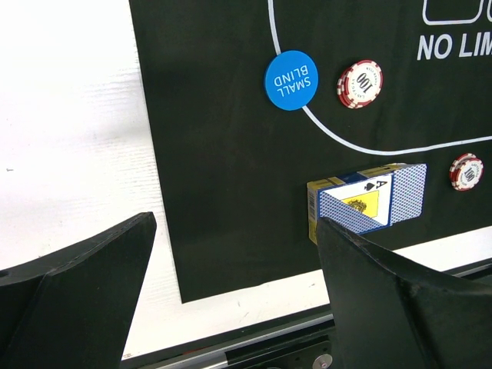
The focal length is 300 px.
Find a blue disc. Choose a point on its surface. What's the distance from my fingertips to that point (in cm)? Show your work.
Where the fingertips would meet: pixel (234, 222), depth ≈ 14.9 cm
Blue disc: pixel (290, 76), depth ≈ 26.3 cm
Forward = object depth - fingertip depth = 26.3 - 14.9 = 11.4 cm
Right of the fingertips ≈ 4.6 cm
Down from the fingertips ≈ -11.4 cm
Distance = √(forward² + right² + down²) = √(11.4² + 4.6² + (-11.4)²) = 16.8 cm
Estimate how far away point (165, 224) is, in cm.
28.3
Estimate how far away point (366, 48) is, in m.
0.278
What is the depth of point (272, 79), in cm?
26.0
